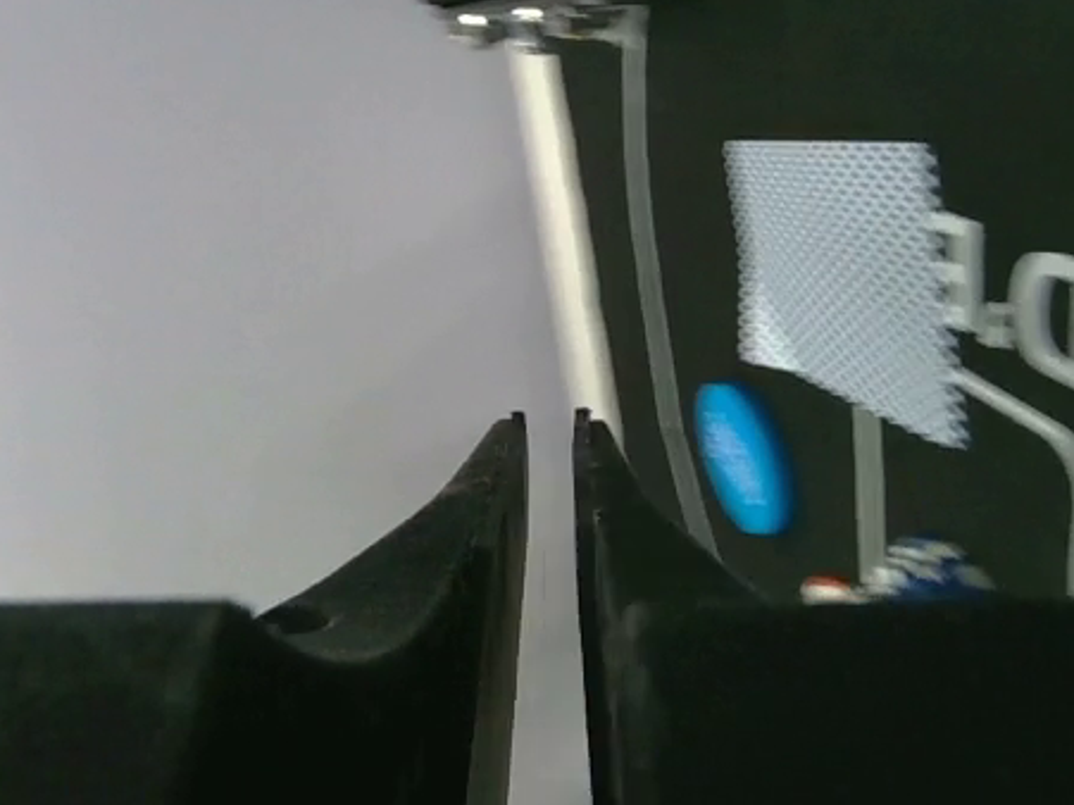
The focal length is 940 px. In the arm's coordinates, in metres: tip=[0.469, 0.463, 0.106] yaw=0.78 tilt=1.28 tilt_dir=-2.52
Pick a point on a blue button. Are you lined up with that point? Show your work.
Blue button: pixel (739, 451)
Spot straight below the gripper: (997, 330)
Error right in the image ≈ -0.076 m
Error up in the image ≈ -0.117 m
Image right, in the arm's axes = (cos(yaw), sin(yaw)) = (cos(0.78), sin(0.78)) = (0.711, 0.703)
Image up, in the arm's axes = (-sin(yaw), cos(yaw)) = (-0.703, 0.711)
Move = error right · image right + error up · image up = -0.076 · (0.711, 0.703) + (-0.117) · (-0.703, 0.711) = (0.028, -0.137) m
Goal = tip + move = (0.469, 0.463) + (0.028, -0.137) = (0.497, 0.326) m
Length of the move = √(0.028² + (-0.137)²) = 0.140 m
Lined up (within 0.02 m)? 0.140 ≥ 0.02, so no
